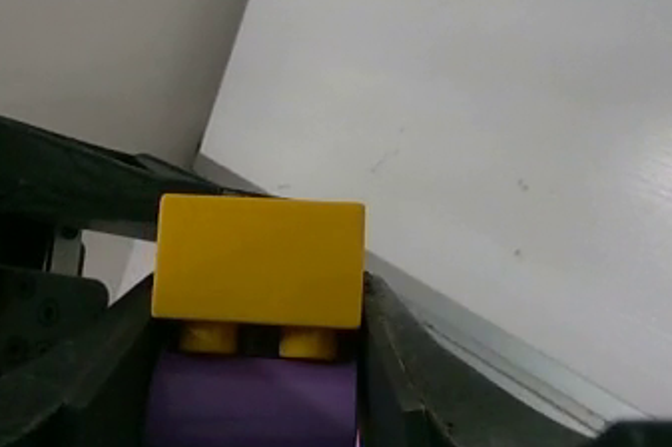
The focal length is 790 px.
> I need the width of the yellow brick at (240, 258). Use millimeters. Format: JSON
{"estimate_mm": 19}
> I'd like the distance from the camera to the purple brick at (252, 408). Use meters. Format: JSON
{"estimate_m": 0.114}
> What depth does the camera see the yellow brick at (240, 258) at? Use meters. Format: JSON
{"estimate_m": 0.119}
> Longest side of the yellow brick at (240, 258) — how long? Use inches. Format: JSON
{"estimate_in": 1.2}
